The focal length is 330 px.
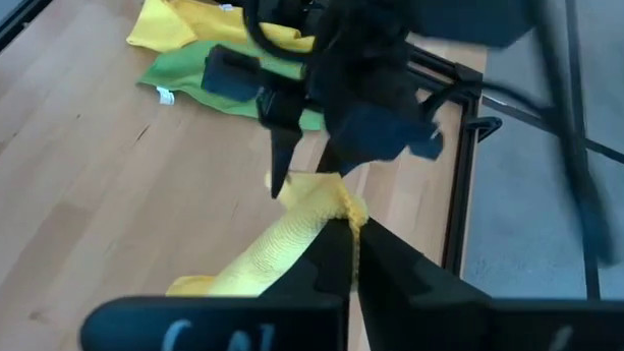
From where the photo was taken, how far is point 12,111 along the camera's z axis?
0.443 metres

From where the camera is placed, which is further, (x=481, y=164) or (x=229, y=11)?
(x=481, y=164)

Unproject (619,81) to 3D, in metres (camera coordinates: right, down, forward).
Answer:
(1.902, -0.579, 2.046)

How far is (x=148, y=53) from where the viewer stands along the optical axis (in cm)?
52.0

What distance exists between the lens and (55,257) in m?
0.394

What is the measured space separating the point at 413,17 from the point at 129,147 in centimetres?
43.7

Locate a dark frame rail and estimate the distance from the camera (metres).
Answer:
(460,196), 0.541 metres

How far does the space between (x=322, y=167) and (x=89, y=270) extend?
0.323 metres

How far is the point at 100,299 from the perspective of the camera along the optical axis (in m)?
0.389

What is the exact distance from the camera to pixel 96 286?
39.3 cm

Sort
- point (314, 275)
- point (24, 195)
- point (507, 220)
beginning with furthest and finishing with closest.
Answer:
point (507, 220)
point (24, 195)
point (314, 275)

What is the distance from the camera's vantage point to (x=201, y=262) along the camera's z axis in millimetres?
430

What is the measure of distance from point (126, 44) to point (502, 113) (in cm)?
178.6

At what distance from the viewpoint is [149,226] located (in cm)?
43.1

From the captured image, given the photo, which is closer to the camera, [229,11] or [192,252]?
[192,252]

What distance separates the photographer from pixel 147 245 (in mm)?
422

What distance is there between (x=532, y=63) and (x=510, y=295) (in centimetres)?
138.0

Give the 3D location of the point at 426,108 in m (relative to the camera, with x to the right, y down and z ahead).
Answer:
(0.065, -0.039, 0.191)
